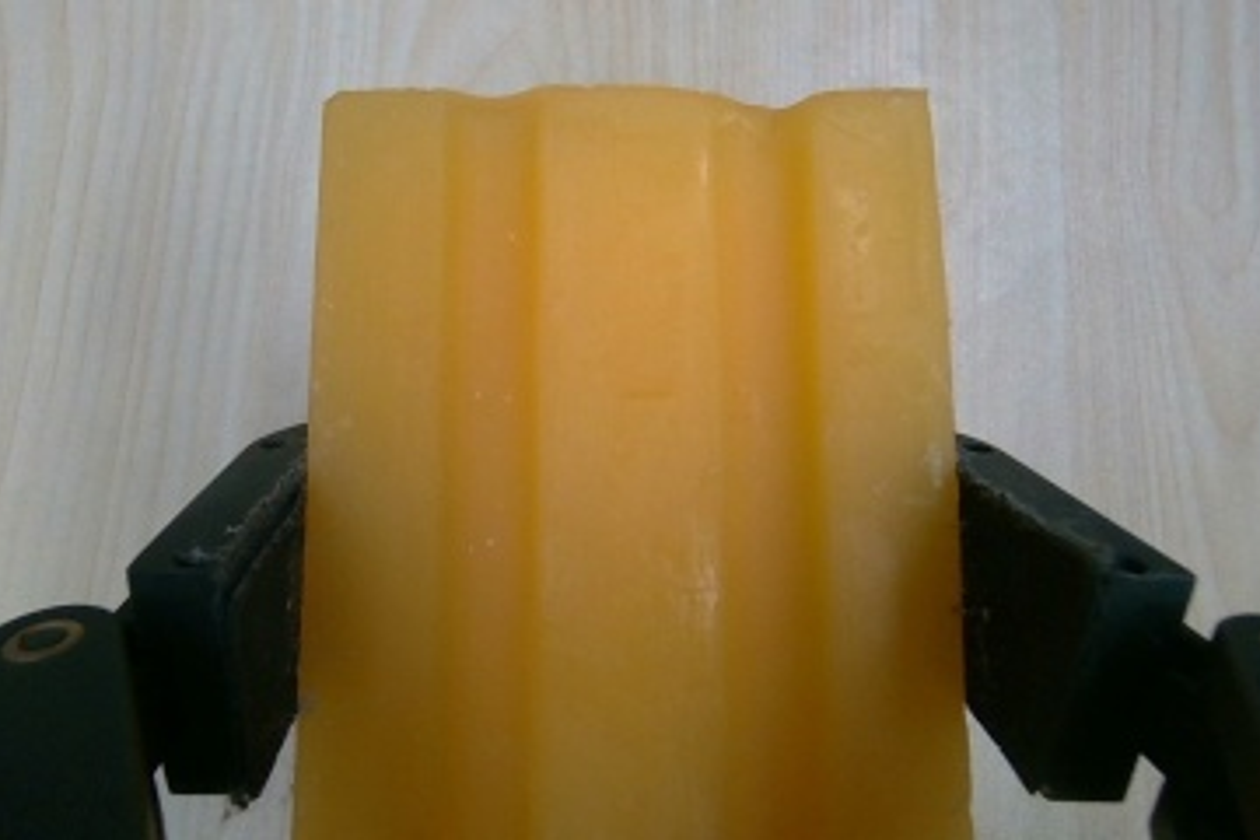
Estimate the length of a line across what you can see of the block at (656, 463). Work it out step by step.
Actual size ≈ 6.4 cm
Endpoints: (309, 463), (953, 463)
Size in the image = 953 − 309 = 644 px
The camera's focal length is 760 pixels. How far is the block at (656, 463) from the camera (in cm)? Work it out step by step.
Distance = focal length × actual size / size in the image = 760 × 6.4 / 644 = 7.6 cm
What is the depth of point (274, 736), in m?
0.076
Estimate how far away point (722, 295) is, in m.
0.075
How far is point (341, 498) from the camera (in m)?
0.075
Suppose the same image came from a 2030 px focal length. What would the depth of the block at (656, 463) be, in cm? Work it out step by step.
Distance = focal length × actual size / size in the image = 2030 × 6.4 / 644 = 20.2 cm
